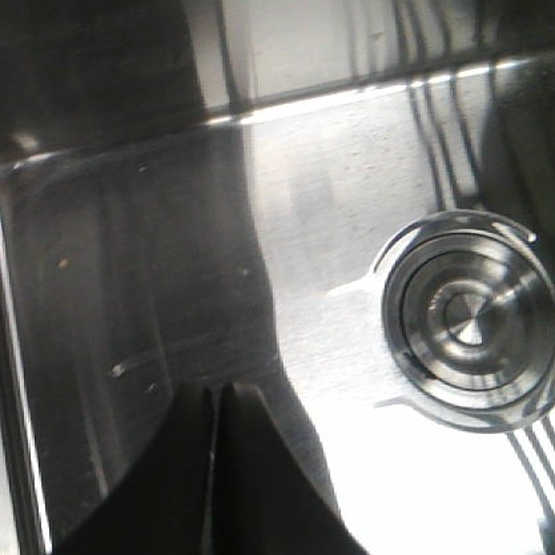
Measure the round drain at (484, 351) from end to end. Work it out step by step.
Actual size ≈ 13.6 cm
Edge pixels: (431, 217), (515, 426)
Size in the image = √((515 − 431)² + (426 − 217)²) = 225 px
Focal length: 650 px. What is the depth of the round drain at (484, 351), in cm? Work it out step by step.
Distance from the camera = focal length × actual size / size in the image = 650 × 13.6 / 225 = 39.3 cm
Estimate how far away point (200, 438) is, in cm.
8.5
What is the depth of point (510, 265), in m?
0.417
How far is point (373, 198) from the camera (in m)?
0.420
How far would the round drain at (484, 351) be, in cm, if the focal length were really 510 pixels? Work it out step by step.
Distance from the camera = focal length × actual size / size in the image = 510 × 13.6 / 225 = 30.8 cm
